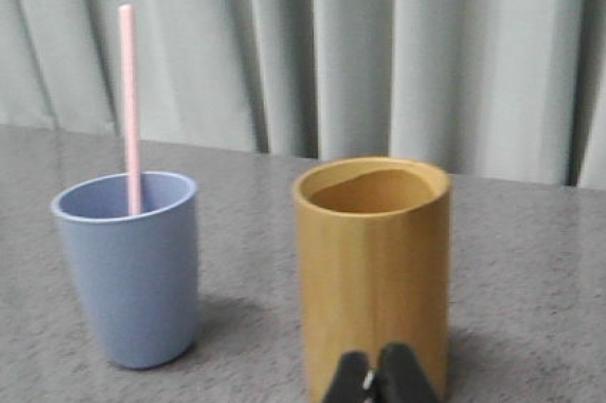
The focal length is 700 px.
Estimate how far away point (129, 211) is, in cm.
44.5
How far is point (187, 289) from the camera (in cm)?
42.3
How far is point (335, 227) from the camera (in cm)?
31.9
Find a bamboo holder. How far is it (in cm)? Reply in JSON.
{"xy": [358, 237], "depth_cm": 31.7}
